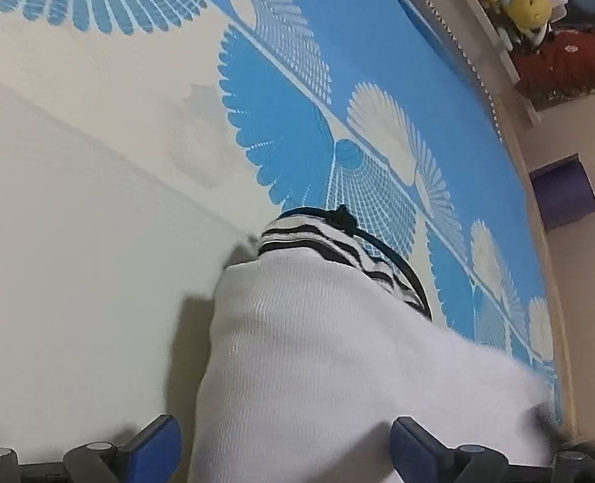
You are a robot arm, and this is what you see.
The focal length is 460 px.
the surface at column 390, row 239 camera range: 451 millimetres
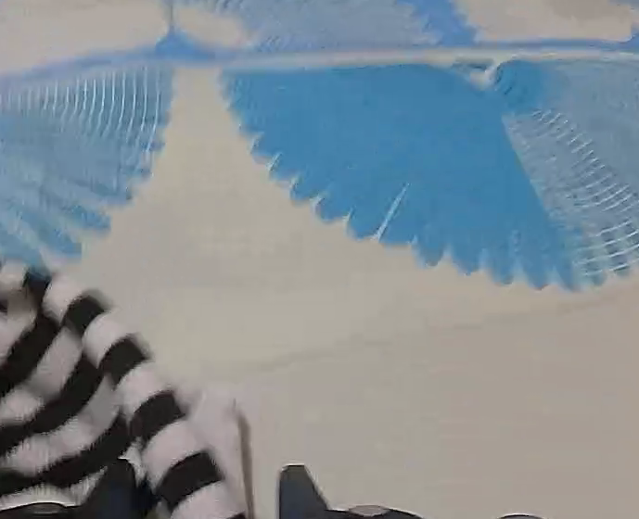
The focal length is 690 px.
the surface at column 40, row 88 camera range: 319 millimetres
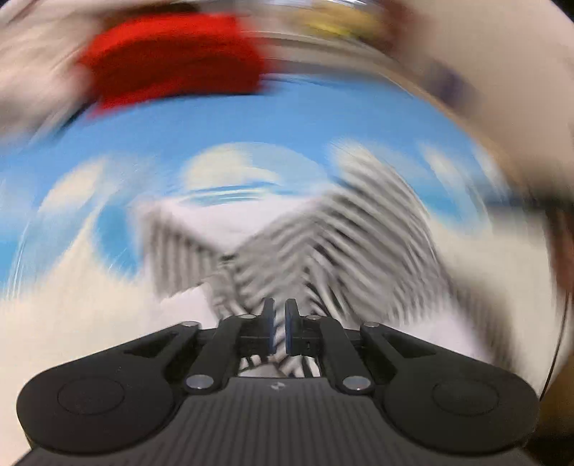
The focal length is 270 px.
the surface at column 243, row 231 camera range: 373 millimetres
